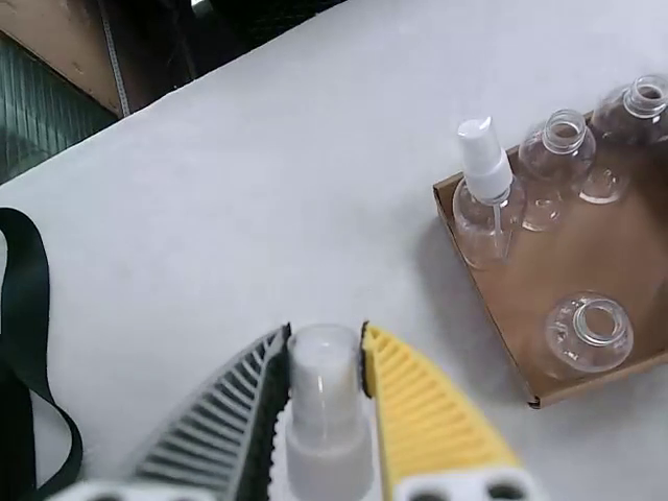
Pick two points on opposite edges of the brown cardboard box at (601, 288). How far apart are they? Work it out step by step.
Actual size ≈ 12.0 cm
Edge pixels: (566, 210), (639, 371)
Size in the image = √((639 - 566)² + (371 - 210)²) = 177 px
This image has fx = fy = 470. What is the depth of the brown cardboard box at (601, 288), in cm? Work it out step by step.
Depth = focal length · actual size / size in the image = 470 · 12.0 / 177 = 31.9 cm
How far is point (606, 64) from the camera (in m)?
0.374
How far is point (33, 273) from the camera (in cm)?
42.9
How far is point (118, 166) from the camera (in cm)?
45.1
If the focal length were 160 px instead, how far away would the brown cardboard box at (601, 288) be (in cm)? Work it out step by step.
Depth = focal length · actual size / size in the image = 160 · 12.0 / 177 = 10.8 cm
